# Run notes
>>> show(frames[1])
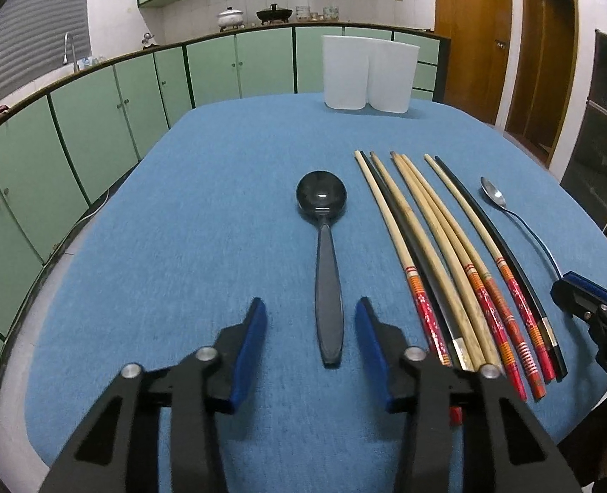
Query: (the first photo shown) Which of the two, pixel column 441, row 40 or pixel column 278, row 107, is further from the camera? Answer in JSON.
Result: {"answer": "pixel column 441, row 40"}
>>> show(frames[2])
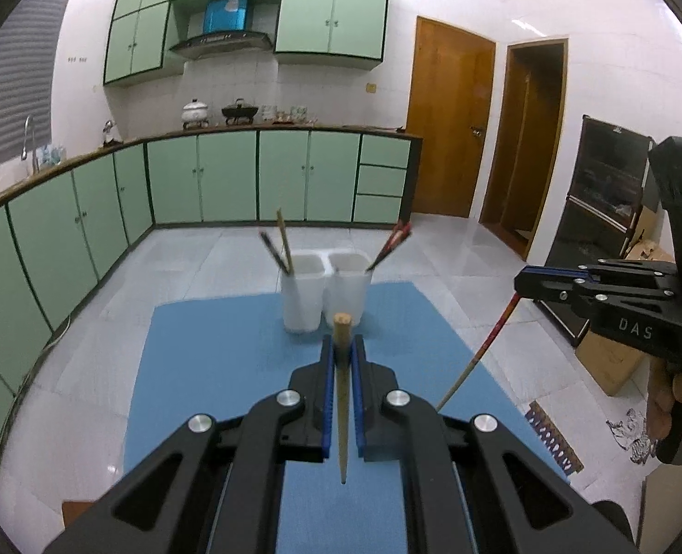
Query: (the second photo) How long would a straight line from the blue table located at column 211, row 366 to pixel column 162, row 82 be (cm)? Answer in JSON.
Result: {"answer_cm": 277.6}
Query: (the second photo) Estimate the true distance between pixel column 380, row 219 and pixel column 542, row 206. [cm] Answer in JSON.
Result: {"answer_cm": 140.3}
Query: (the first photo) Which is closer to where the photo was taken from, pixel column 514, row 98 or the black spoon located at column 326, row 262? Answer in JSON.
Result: {"answer": "black spoon located at column 326, row 262"}
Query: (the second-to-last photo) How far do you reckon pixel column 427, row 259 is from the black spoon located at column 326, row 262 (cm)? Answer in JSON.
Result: {"answer_cm": 6.2}
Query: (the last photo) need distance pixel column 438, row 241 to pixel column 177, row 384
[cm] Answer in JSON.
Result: {"answer_cm": 215.2}
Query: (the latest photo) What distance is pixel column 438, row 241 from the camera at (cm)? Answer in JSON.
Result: {"answer_cm": 219.2}
